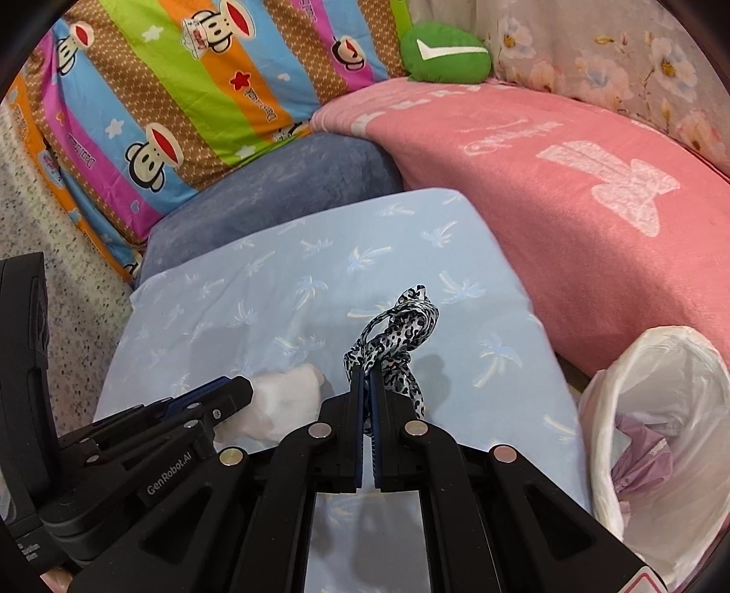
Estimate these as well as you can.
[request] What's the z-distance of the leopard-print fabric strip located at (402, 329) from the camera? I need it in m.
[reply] 0.138 metres.
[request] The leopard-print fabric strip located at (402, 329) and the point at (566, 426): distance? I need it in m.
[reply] 0.160 metres.
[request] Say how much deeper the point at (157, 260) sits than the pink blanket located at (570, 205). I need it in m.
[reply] 0.289 metres.
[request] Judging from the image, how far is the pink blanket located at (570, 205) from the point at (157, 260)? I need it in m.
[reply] 0.804 metres.
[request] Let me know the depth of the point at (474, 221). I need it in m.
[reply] 0.334 metres.
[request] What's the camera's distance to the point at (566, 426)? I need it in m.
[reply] 0.162 metres.
